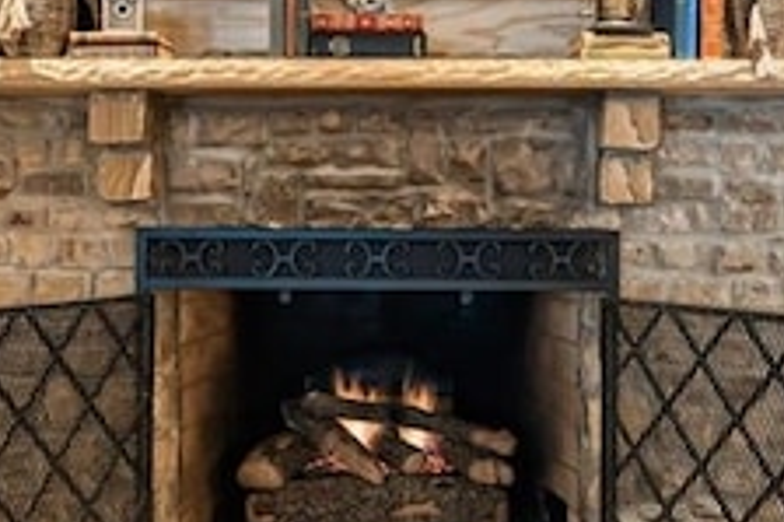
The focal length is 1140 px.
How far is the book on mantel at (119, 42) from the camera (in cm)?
261.7
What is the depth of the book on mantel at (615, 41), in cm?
258.6
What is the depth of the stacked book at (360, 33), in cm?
262.5
